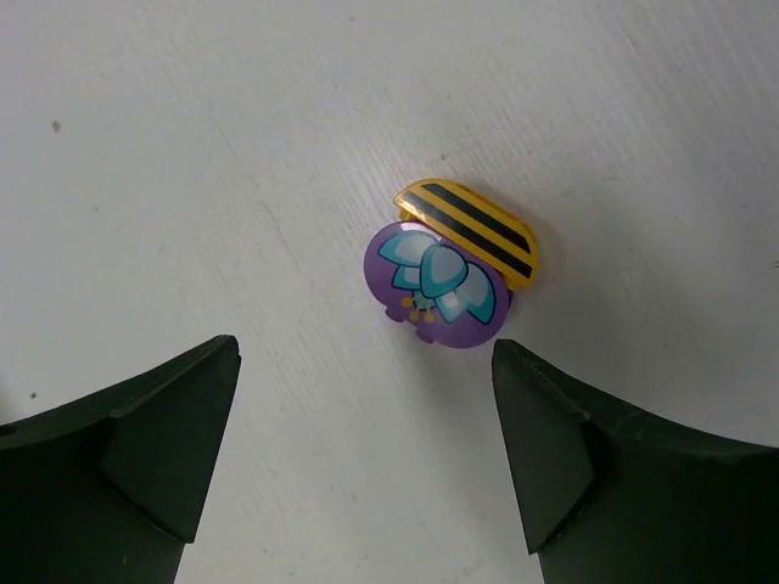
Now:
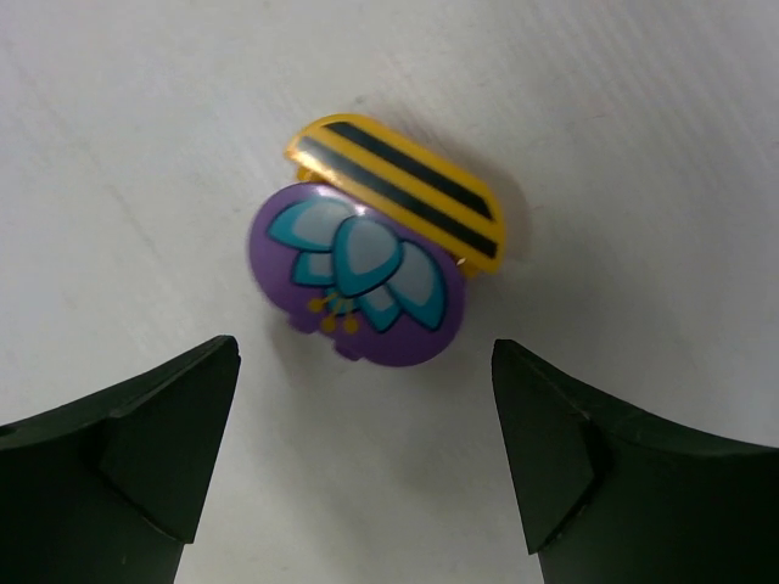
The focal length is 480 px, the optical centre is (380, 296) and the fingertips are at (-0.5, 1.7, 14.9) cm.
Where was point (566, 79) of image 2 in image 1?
[590, 152]
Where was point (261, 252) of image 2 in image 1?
[372, 264]
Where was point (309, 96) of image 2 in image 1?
[408, 151]
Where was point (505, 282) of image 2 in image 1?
[540, 297]
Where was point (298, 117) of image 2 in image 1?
[399, 165]
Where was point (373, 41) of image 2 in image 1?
[455, 119]
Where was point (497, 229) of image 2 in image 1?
[531, 258]
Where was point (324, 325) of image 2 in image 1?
[411, 316]
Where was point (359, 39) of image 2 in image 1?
[446, 117]
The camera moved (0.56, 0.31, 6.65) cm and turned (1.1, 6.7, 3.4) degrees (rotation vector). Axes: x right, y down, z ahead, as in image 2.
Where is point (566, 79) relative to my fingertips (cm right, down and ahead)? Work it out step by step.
In image 1: (590, 152)
Lens distortion: small
With the camera's turn undone = (590, 152) rotated by (-1.1, -6.7, -3.4) degrees = (517, 158)
Parallax in y = 158 - 79 = 79 px
Pixels from centre = 158 - 296 = -138 px
Depth = (focal length · move down - pixels from centre · move ahead) / parallax = (480 · 0.31 - (-138) · 6.65) / 79 = (148.8 - (-917.7)) / 79 = 1066.5 / 79 = 13.5 cm
Right of the camera = (x - centre x) · depth / focal length = (566 - 380) · 13.5 / 480 = 5.2 cm
Down from the camera = (y - centre y) · depth / focal length = (79 - 296) · 13.5 / 480 = -6.1 cm
Offset = (right, down, depth) - fingertips = (5.2, -6.1, 13.5) - (-0.5, 1.7, 14.9) = (5.7, -7.8, -1.4) cm
If I closed now, would that point be between the fingertips? no
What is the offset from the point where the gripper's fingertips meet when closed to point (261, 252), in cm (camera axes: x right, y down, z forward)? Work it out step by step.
In image 1: (372, 264)
Lens distortion: small
With the camera's turn undone = (372, 264) rotated by (-1.1, -6.7, -3.4) degrees = (314, 275)
Parallax in x = 314 - 261 = 53 px
Pixels from centre = 314 - 380 = -66 px
Depth = (focal length · move right - pixels from centre · move ahead) / parallax = (480 · 0.56 - (-66) · 6.65) / 53 = (268.8 - (-438.9)) / 53 = 707.7 / 53 = 13.4 cm
Right of the camera = (x - centre x) · depth / focal length = (261 - 380) · 13.4 / 480 = -3.3 cm
Down from the camera = (y - centre y) · depth / focal length = (252 - 296) · 13.4 / 480 = -1.2 cm
Offset = (right, down, depth) - fingertips = (-3.3, -1.2, 13.4) - (-0.5, 1.7, 14.9) = (-2.8, -2.9, -1.5) cm
If I closed now, would that point be between the fingertips? no
